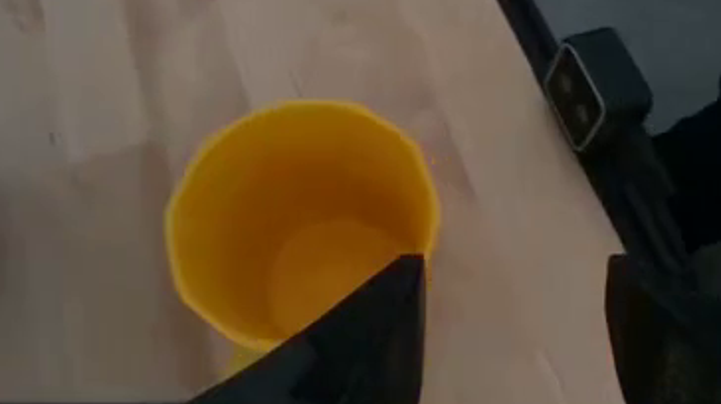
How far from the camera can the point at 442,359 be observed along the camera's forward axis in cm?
28.8

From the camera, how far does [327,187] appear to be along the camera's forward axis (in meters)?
0.280

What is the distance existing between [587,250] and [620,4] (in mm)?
1242

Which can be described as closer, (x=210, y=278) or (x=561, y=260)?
(x=210, y=278)

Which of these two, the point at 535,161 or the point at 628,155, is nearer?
the point at 628,155

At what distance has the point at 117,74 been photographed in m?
0.362

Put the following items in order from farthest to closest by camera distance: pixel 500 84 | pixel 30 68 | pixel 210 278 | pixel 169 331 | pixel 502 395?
pixel 30 68
pixel 500 84
pixel 169 331
pixel 502 395
pixel 210 278

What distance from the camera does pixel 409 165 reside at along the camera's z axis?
8.97 inches

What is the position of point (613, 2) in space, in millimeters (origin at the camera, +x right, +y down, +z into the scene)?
(564, -448, 1354)

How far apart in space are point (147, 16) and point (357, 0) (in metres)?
0.116

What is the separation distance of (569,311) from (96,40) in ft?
0.946

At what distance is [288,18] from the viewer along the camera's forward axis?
367 mm

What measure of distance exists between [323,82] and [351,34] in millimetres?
34

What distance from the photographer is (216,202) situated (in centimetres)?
24.2

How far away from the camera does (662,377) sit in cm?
8.0

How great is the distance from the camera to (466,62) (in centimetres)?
34.7

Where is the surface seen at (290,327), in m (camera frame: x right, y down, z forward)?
(-0.030, 0.056, 0.300)

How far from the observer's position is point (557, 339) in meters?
0.286

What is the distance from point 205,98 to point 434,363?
182 mm

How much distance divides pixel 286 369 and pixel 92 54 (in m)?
0.342

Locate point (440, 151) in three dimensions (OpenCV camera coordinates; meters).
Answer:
(0.042, -0.026, 0.328)

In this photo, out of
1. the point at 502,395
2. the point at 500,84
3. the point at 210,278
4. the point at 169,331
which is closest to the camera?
the point at 210,278

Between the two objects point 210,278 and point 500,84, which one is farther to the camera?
point 500,84
